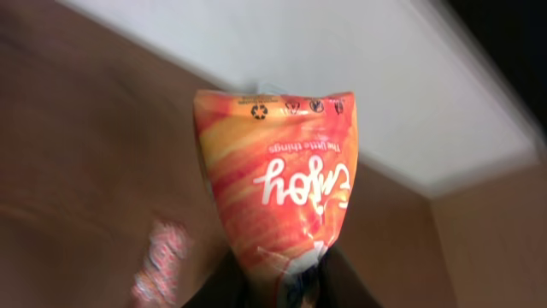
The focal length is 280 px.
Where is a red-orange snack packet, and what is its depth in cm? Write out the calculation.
Location: (278, 140)
Opposite edges: (214, 198), (348, 198)
Size in pixels = 348 - 214 = 134 px
Real size: about 3.8 cm
Depth = focal length * real size / size in pixels = 280 * 3.8 / 134 = 7.9 cm
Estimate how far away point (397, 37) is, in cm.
50.6
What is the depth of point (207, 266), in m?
0.426
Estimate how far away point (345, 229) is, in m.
0.664
